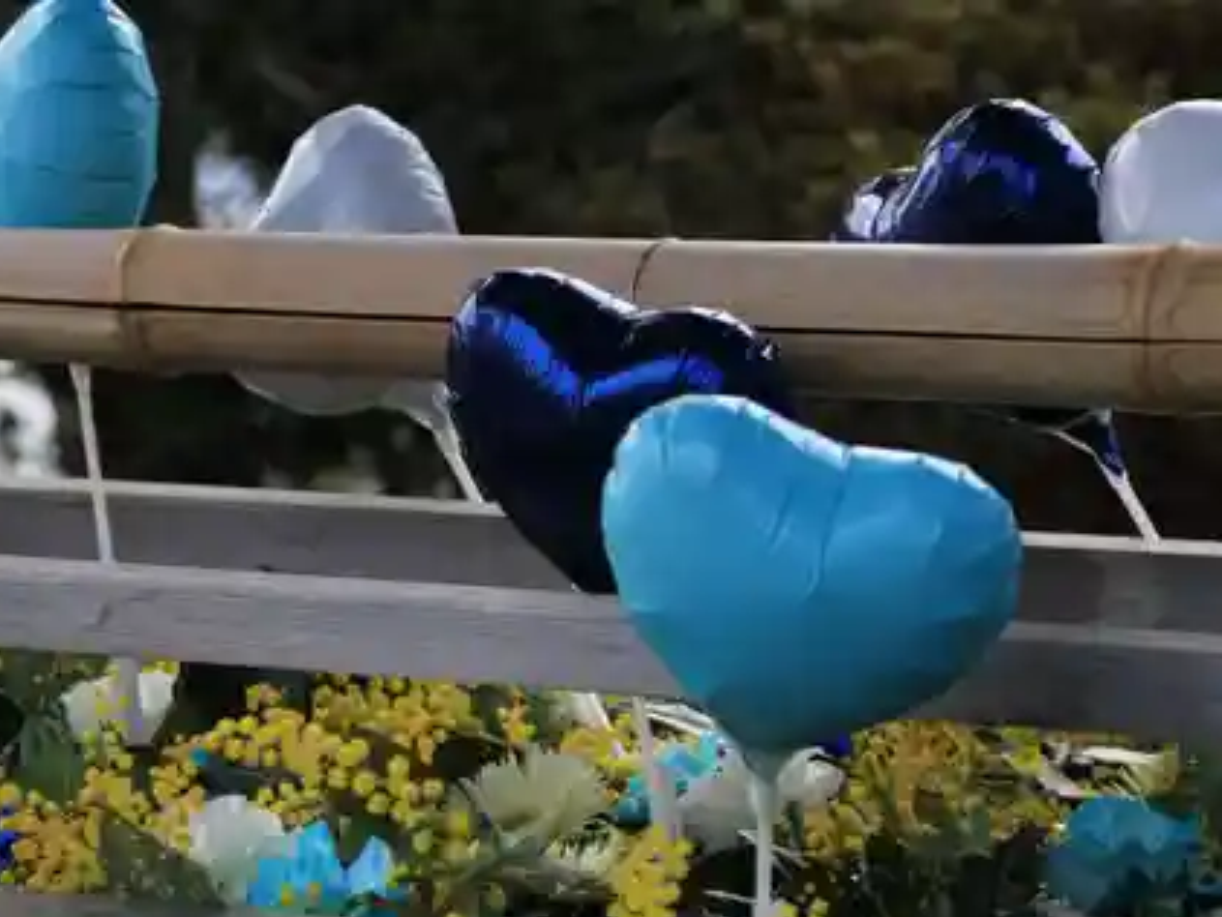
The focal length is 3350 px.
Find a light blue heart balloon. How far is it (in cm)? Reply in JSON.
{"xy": [802, 570], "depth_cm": 171.5}
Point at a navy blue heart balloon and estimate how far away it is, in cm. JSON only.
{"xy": [997, 207], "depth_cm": 190.2}
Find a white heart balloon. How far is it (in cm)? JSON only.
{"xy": [355, 201], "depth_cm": 212.4}
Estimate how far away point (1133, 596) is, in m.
1.944
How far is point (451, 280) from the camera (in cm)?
186.3
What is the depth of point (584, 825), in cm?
214.8
